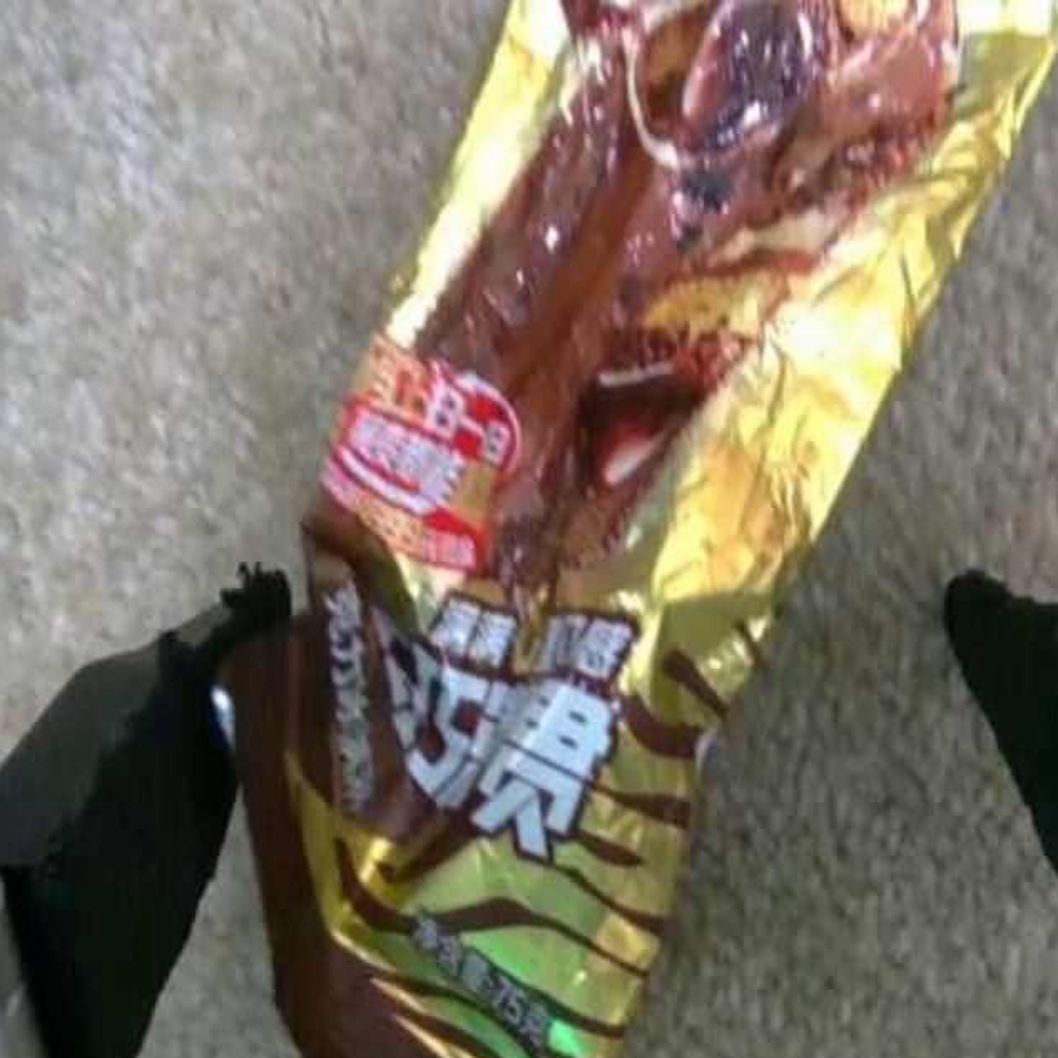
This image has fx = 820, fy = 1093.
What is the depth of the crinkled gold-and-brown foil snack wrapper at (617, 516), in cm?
10.2
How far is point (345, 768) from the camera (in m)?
0.103
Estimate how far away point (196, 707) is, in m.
0.099
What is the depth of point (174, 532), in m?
0.128
